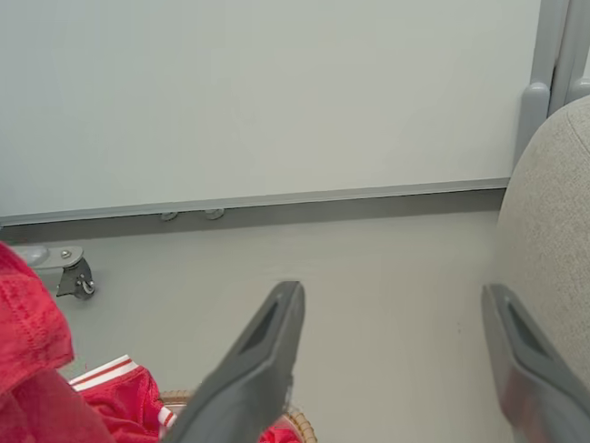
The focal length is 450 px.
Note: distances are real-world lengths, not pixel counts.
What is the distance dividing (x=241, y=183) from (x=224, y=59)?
0.668 ft

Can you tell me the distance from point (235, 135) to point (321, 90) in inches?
6.12

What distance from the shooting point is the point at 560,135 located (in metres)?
0.36

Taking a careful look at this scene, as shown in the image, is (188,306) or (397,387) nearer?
(397,387)

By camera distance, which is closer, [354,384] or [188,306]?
[354,384]

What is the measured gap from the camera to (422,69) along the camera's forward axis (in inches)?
24.85

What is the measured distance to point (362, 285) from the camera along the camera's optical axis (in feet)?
2.27

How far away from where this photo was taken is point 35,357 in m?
0.21

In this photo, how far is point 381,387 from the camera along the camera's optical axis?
1.792 ft

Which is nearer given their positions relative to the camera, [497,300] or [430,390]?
[497,300]

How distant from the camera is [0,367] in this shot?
205 millimetres

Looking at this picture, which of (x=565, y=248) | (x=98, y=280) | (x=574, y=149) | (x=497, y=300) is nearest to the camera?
(x=497, y=300)

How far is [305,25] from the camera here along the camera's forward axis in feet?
2.05

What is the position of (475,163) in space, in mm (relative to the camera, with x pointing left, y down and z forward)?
(-296, -97, 705)

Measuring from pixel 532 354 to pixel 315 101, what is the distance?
0.64 meters

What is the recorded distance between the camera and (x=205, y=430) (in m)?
0.07

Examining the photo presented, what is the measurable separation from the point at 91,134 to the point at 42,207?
0.676ft

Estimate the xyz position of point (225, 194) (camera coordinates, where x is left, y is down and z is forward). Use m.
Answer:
(0.117, -0.045, 0.812)

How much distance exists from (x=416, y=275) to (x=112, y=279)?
52.6cm

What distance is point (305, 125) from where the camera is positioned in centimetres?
71.1

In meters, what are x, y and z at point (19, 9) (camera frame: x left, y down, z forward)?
(0.359, -0.278, 0.669)

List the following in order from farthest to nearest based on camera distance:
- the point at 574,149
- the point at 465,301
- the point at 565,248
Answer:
the point at 465,301 > the point at 574,149 > the point at 565,248

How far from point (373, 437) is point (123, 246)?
0.61m
